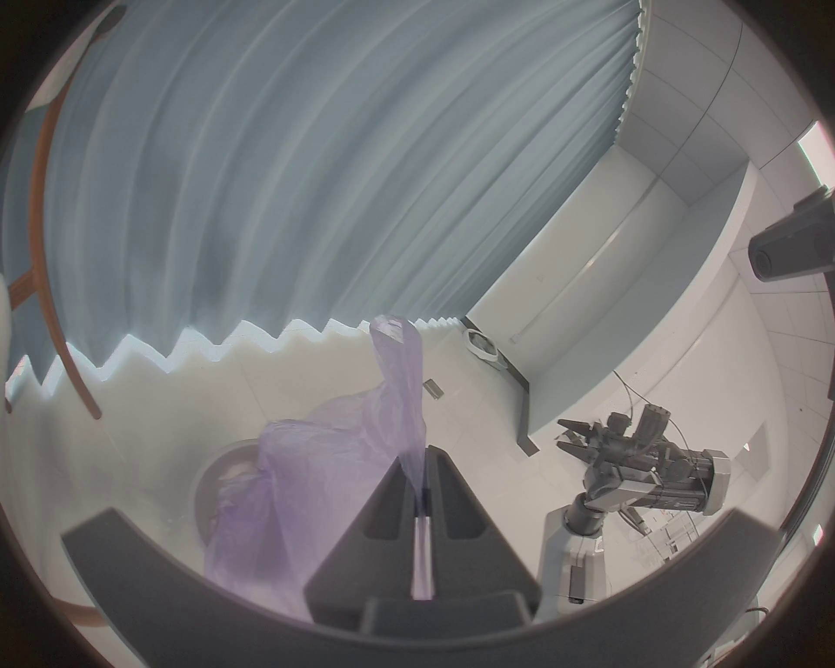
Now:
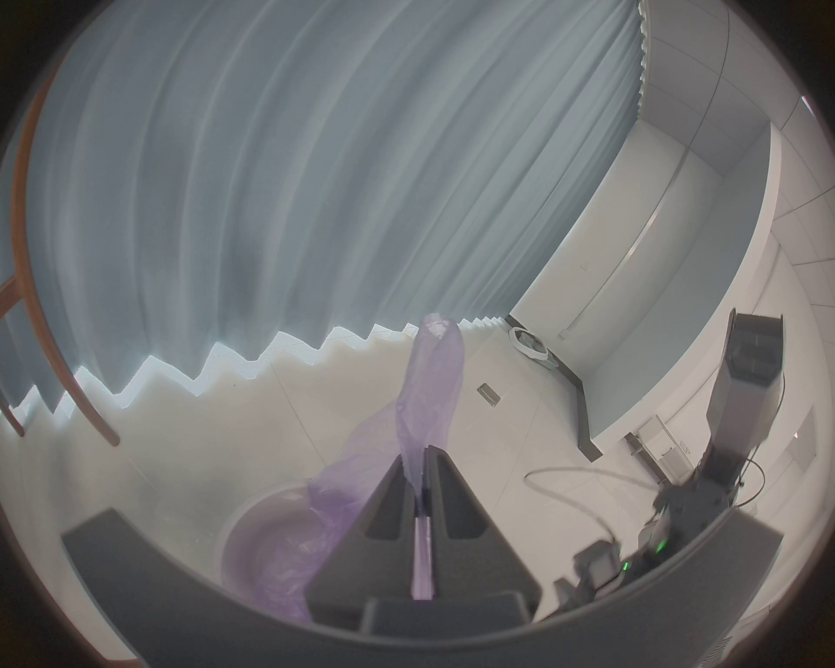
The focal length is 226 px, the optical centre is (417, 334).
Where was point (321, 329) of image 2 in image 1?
[281, 321]
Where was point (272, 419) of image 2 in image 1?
[234, 398]
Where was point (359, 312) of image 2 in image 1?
[316, 307]
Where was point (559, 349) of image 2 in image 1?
[510, 351]
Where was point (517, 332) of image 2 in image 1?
[471, 333]
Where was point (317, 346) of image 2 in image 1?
[276, 335]
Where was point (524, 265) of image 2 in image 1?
[481, 272]
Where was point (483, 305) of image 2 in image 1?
[439, 307]
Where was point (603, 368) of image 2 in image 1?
[550, 372]
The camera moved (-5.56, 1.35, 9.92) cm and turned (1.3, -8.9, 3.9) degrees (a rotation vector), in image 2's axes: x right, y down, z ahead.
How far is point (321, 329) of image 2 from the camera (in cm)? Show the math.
Match in image 1: (281, 321)
Lens distortion: too large to triangulate
Depth by eye ≈ 64.5 cm
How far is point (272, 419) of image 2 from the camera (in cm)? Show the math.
Match in image 1: (234, 398)
Lens distortion: too large to triangulate
Depth by eye ≈ 46.9 cm
